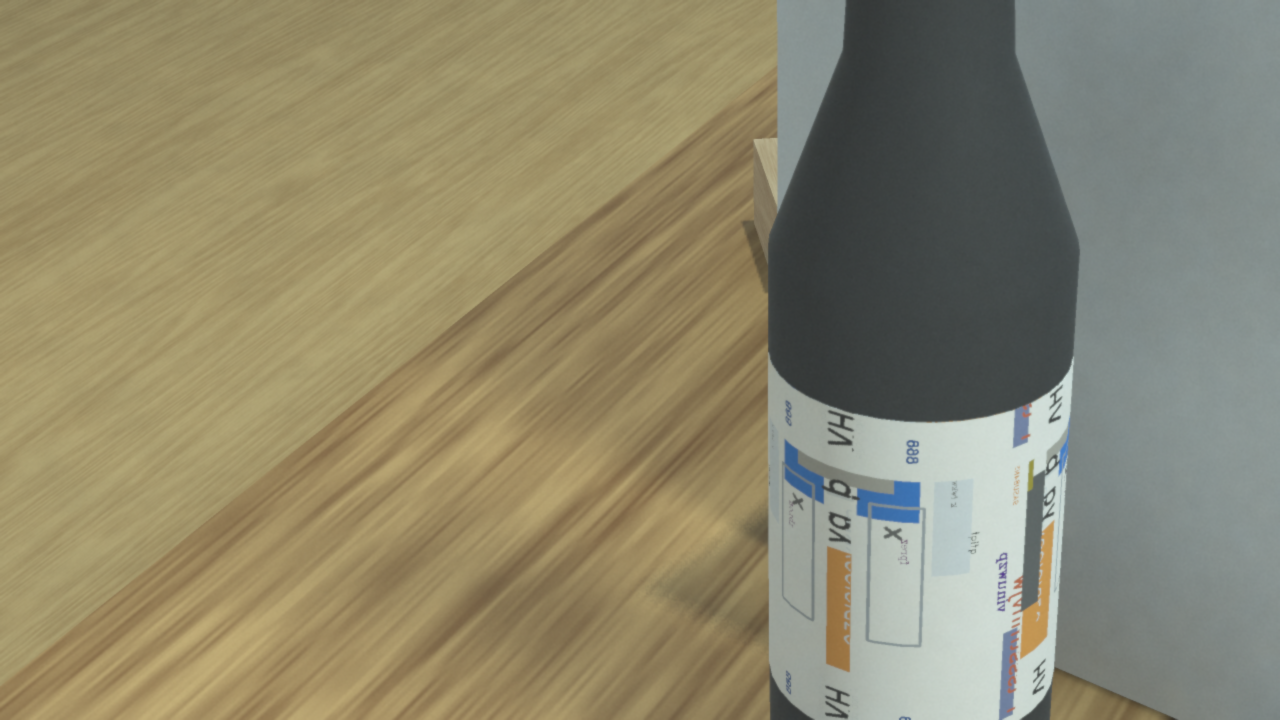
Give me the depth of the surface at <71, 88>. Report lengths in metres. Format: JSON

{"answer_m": 2.56}

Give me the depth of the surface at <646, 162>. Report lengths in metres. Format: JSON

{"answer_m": 2.34}

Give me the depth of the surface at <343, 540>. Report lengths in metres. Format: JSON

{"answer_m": 0.63}

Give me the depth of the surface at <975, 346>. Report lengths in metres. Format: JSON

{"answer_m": 0.44}

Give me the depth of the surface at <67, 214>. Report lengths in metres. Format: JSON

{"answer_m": 2.27}

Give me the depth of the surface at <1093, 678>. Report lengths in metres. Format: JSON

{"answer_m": 0.57}

